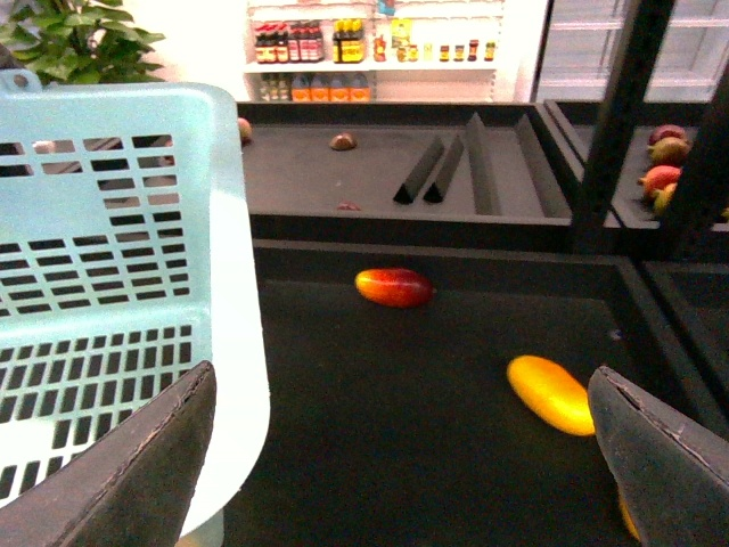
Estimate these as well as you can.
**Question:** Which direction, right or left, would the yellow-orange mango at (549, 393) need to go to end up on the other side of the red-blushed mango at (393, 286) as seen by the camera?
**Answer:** left

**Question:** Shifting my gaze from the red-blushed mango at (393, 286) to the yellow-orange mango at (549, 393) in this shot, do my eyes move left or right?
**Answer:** right

